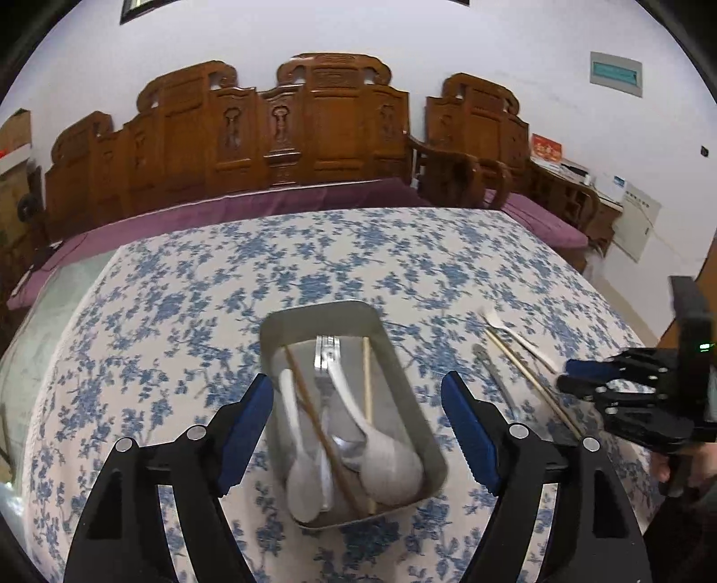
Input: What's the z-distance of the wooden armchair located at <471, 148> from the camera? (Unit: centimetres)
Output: Roughly 120.3 cm from the viewpoint.
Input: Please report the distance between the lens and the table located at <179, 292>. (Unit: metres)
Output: It's roughly 0.375 m from the lens.
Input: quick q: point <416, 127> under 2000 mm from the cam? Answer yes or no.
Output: yes
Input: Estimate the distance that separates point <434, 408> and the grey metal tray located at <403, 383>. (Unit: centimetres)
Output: About 5.6 cm, straight-line.
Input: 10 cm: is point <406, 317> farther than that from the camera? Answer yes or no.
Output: yes
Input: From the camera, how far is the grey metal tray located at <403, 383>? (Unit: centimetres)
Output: 23.7 cm or so.
